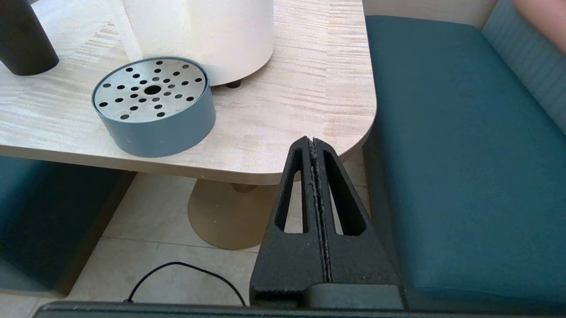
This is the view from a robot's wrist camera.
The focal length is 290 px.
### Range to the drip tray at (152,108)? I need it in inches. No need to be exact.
about 11in

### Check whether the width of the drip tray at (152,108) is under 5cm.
nope

